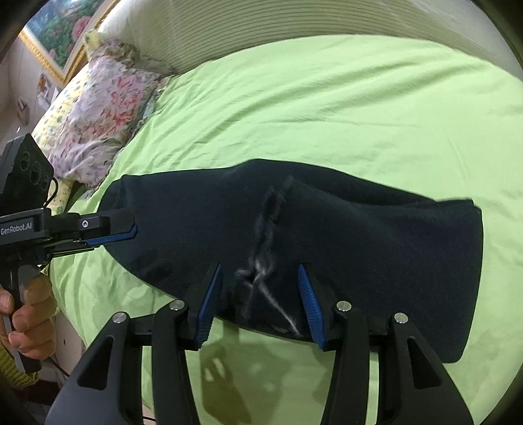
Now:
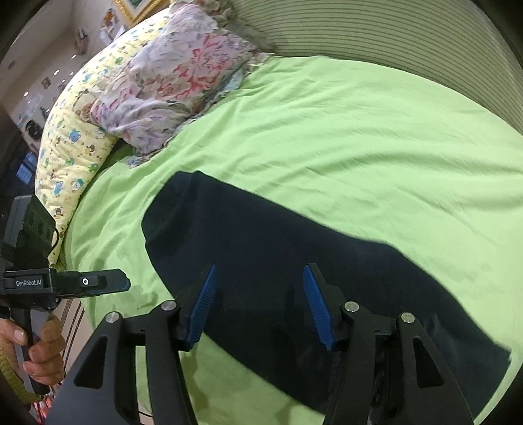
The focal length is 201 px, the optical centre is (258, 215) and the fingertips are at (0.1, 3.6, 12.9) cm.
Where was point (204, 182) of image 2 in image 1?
[128, 180]
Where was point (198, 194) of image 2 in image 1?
[127, 190]
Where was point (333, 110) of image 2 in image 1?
[215, 97]
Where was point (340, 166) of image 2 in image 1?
[217, 131]
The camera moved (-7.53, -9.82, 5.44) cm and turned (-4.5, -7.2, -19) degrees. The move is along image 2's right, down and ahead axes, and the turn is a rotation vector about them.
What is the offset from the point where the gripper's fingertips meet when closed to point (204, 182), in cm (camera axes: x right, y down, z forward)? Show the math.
Same point in image 1: (128, 180)
Lens distortion: too large to triangulate
Depth by eye: about 23.8 cm
Right of the camera: about -6.7 cm
Down from the camera: about -4.1 cm
Offset = (right, down, depth) - fingertips = (-6.7, -4.1, 23.8) - (0.1, 3.6, 12.9) = (-6.8, -7.7, 10.9) cm
Between the fingers? no
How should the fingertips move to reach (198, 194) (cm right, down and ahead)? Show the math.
Same point in image 1: (127, 190)
Lens distortion: too large to triangulate
Depth by eye: about 23.3 cm
Right of the camera: about -7.2 cm
Down from the camera: about -2.5 cm
Offset = (right, down, depth) - fingertips = (-7.2, -2.5, 23.3) - (0.1, 3.6, 12.9) = (-7.3, -6.1, 10.4) cm
Between the fingers? no
